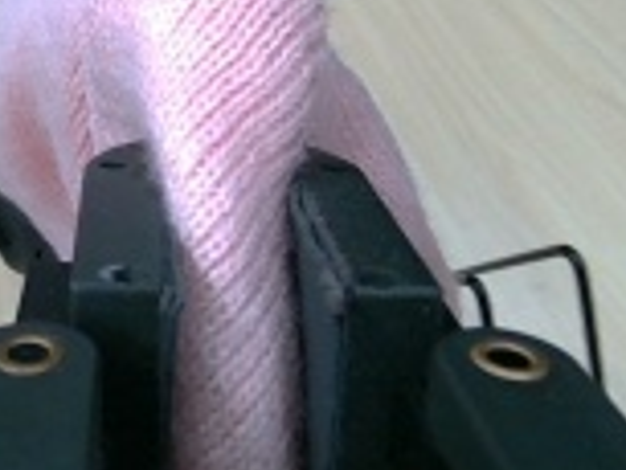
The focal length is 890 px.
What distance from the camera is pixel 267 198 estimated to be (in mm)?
92

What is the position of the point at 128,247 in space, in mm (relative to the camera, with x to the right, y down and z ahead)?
(-17, 1, 82)

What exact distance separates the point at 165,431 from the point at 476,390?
0.028 metres

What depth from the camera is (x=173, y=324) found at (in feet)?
0.262

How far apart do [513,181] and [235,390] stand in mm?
411

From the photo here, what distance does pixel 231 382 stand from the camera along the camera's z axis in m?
0.087

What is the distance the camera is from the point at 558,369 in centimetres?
7.5

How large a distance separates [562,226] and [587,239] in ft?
0.040

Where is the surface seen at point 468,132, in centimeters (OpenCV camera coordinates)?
(8.0, -5.6, 50.0)

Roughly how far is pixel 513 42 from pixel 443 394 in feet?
1.612

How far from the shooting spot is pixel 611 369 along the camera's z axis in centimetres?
42.6

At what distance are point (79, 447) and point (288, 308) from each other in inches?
1.35

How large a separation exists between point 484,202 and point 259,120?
1.292 feet

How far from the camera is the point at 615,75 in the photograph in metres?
0.521

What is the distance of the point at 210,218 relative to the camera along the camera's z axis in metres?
0.089

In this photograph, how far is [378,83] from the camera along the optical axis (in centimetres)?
52.1

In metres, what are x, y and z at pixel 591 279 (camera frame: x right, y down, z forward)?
(0.125, 0.019, 0.450)

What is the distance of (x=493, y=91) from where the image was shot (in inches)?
20.33
